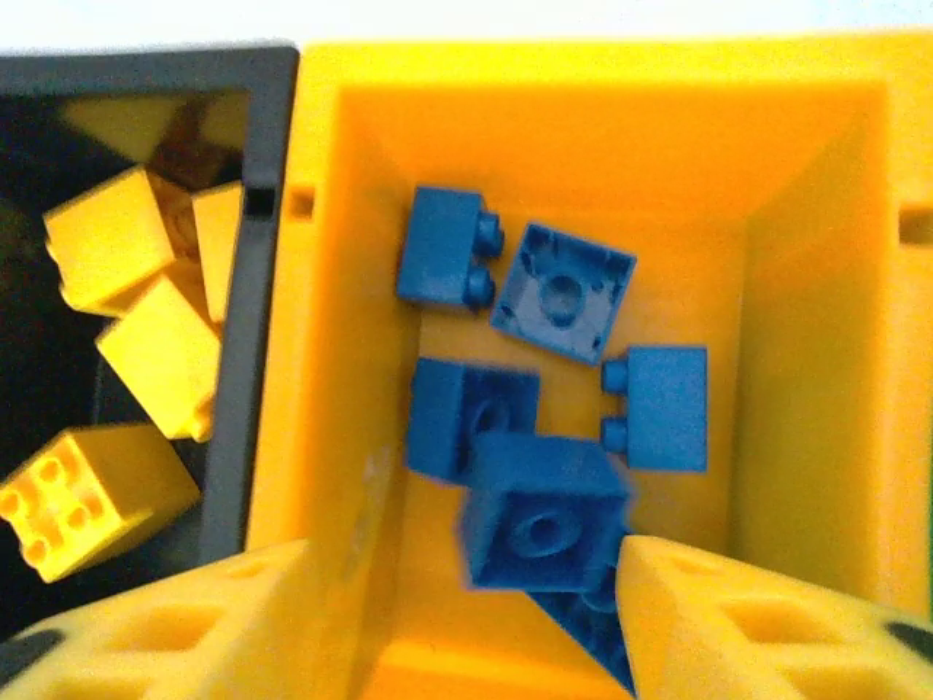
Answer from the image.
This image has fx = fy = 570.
Find the left/right offset of the black bin at 250,292 relative to the tips of the gripper.
=> left: 0.045 m
What left-right and up-down translation of the end effector aligns it with the yellow bricks at 110,239, leaving depth alone?
=> left: 0.110 m / up: 0.026 m
Right or left: which way to slide the gripper toward the falling blue brick at 547,534?
=> right
lateral/vertical alignment correction for the yellow-orange bin at 817,363
=> right: 0.072 m / up: 0.019 m
how far left-right is the sorted blue bricks at 561,292 relative to the hand
=> right: 0.027 m
How far should I advance the hand so its fingertips are level with the black bin at 250,292?
=> around 0.042 m
Along the gripper's pointing direction, how far is the fingertip plane from the sorted blue bricks at 561,292?
=> around 0.083 m
vertical gripper-frame offset to the black bin at 250,292?
=> up: 0.032 m
